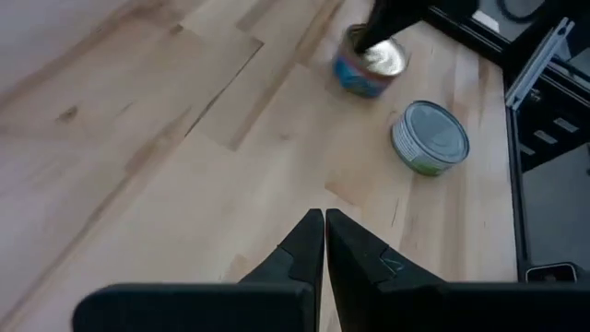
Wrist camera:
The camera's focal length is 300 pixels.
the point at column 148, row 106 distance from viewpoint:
26.6cm.
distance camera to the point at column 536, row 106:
57.2cm.
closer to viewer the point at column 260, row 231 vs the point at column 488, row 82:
The point at column 260, row 231.
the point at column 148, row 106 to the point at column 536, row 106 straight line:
67.3cm.
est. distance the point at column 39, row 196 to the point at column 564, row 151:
84.0cm.
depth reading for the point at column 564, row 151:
61.2cm.
